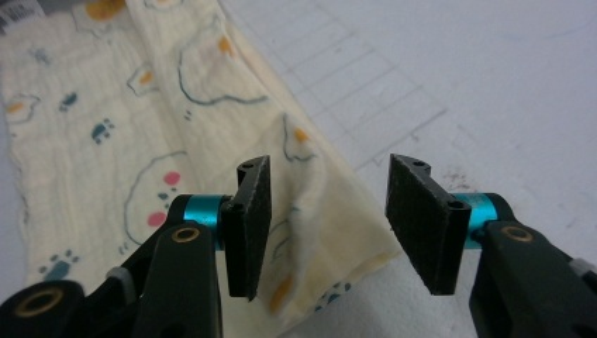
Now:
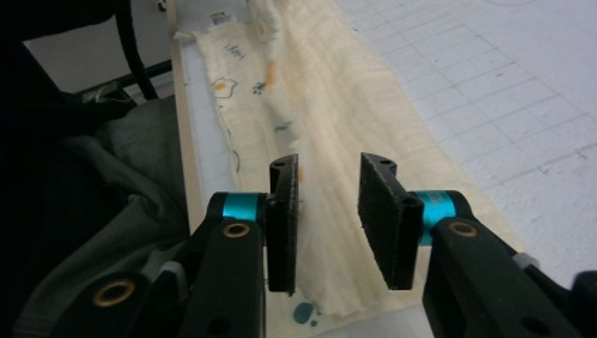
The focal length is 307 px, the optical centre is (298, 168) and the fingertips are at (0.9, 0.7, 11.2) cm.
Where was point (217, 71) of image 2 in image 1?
[15, 85]
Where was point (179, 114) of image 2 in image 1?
out of view
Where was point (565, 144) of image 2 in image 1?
[399, 126]
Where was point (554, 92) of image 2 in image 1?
[390, 65]
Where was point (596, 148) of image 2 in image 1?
[427, 127]
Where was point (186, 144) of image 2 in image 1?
out of view
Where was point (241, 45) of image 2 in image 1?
[48, 47]
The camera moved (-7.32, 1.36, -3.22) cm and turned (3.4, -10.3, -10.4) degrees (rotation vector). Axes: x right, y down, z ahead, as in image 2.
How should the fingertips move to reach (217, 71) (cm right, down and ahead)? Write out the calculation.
Match in image 1: (15, 85)
Lens distortion: small
Corrected for the turn = (15, 85) rotated by (-3.4, 10.3, 10.4) degrees = (121, 75)
Disparity in x = 121 − 217 = -96 px
Pixels from centre = 121 − 298 = -177 px
Depth = (focal length × move right − pixels from centre × move ahead) / disparity = (307 × (-7.32) − (-177) × (-3.22)) / (-96) = (-2247.24 − 569.94) / (-96) = -2817.18 / (-96) = 29.3 cm
Right of the camera = (x − centre x) × depth / focal length = (217 − 298) × 29.3 / 307 = -7.7 cm
Down from the camera = (y − centre y) × depth / focal length = (71 − 168) × 29.3 / 307 = -9.3 cm
Offset = (right, down, depth) − fingertips = (-7.7, -9.3, 29.3) − (0.9, 0.7, 11.2) = (-8.6, -10.0, 18.1) cm
If I closed now, would that point be between the fingertips? no
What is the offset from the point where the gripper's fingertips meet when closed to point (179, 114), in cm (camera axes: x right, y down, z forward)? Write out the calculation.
Match in image 1: out of view, so can't triangulate
Depth ≈ 26.0 cm
Right of the camera = (x − centre x) × depth / focal length = (179 − 298) × 26.0 / 307 = -10.1 cm
Down from the camera = (y − centre y) × depth / focal length = (114 − 168) × 26.0 / 307 = -4.6 cm
Offset = (right, down, depth) − fingertips = (-10.1, -4.6, 26.0) − (0.9, 0.7, 11.2) = (-11.0, -5.3, 14.8) cm
If I closed now, would that point be between the fingertips? no
